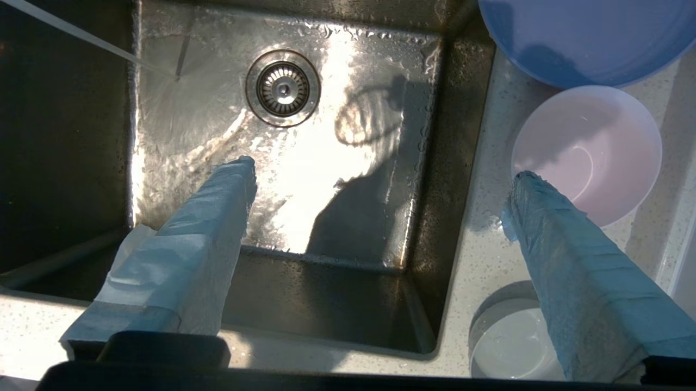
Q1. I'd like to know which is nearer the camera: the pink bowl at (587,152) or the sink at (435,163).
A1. The pink bowl

